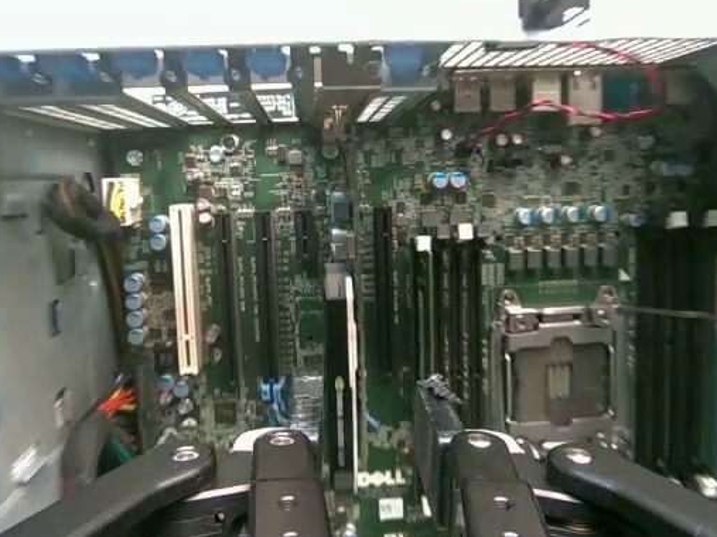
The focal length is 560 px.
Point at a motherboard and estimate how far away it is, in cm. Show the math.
Position in the image: (446, 249)
Edges: (140, 359), (637, 279)
Apparent size = √((637 - 140)² + (359 - 279)²) = 503 px
Physical size ≈ 26.9 cm
Distance from the camera = focal length · physical size / apparent size = 560 · 26.9 / 503 = 29.9 cm
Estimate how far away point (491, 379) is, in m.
0.302
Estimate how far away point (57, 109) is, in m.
0.196
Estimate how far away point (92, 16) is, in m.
0.135
